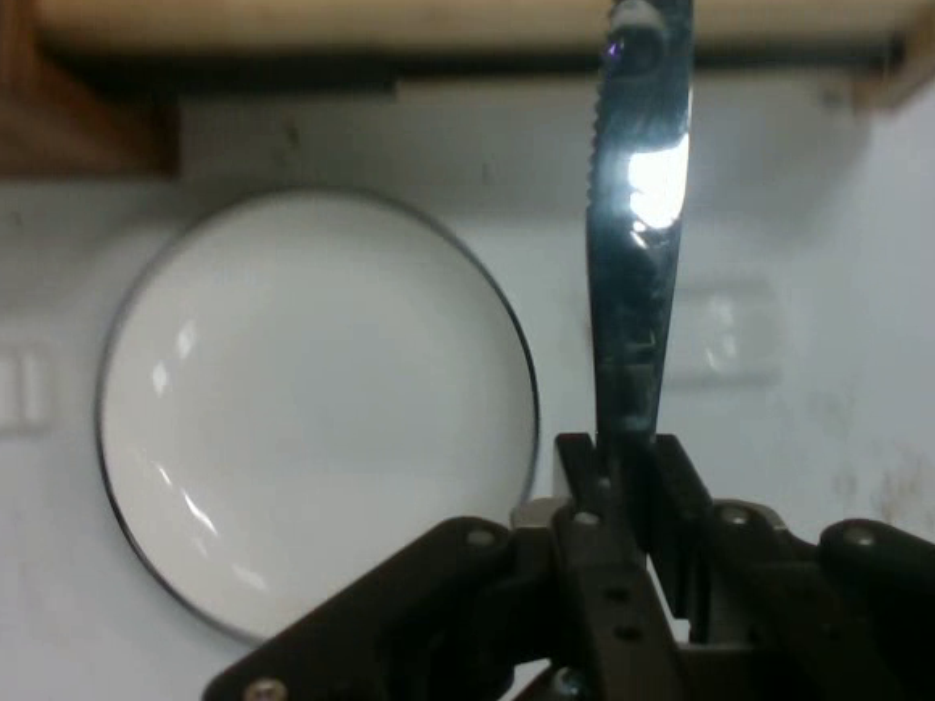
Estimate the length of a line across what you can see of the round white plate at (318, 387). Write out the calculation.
Physical size ≈ 17.6 cm
Edge pixels: (110, 491), (502, 297)
Apparent size = √((502 - 110)² + (491 - 297)²) = 437 px
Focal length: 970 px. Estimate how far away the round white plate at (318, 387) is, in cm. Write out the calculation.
Depth = focal length · physical size / apparent size = 970 · 17.6 / 437 = 39.1 cm
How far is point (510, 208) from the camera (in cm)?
41.0
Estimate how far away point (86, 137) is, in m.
0.363
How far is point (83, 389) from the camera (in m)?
0.420
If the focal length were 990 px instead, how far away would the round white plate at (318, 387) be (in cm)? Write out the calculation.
Depth = focal length · physical size / apparent size = 990 · 17.6 / 437 = 39.9 cm
